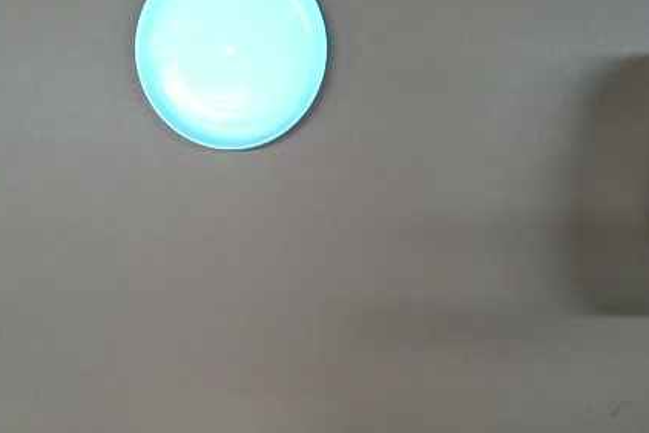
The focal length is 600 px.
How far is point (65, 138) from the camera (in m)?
0.612
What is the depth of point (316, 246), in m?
0.618
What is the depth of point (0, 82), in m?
0.604
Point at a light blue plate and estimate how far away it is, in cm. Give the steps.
Pixel: (230, 28)
Endpoints: (135, 49), (326, 49)
Size in the image = 326 − 135 = 191 px
Actual size ≈ 18.4 cm
Distance = focal length × actual size / size in the image = 600 × 18.4 / 191 = 57.8 cm
